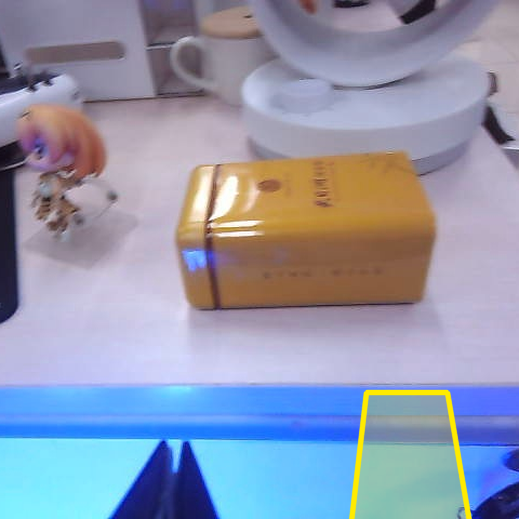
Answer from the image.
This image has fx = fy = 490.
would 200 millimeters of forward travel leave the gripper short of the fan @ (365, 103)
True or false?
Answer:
True.
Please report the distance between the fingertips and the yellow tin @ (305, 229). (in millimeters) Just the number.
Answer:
173
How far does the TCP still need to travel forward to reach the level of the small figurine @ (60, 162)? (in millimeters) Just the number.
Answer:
241
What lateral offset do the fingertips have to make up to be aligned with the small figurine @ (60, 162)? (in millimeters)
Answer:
99 to the left
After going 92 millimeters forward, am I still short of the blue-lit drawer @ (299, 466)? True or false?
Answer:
True.
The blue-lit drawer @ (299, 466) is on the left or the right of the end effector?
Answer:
right
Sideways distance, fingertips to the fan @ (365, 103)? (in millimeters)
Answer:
116 to the right
